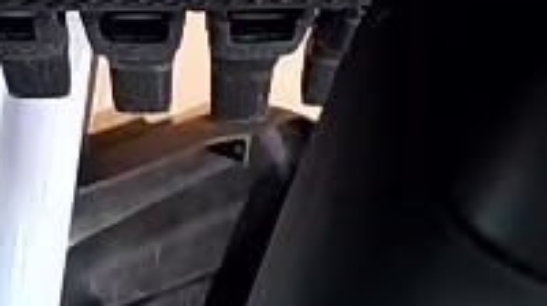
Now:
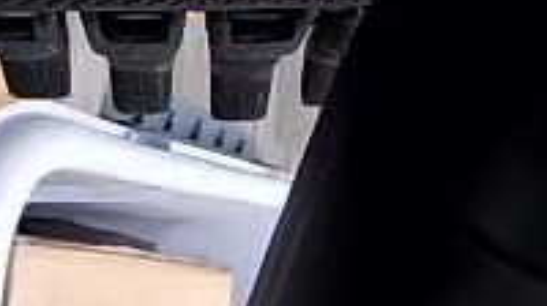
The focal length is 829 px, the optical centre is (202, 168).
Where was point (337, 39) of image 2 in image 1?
on the gripper
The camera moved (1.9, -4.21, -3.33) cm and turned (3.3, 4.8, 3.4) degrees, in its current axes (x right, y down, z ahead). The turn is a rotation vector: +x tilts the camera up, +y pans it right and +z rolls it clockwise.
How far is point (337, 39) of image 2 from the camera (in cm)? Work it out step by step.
In image 1: it moves with the camera, so can't triangulate
Depth: about 14.6 cm
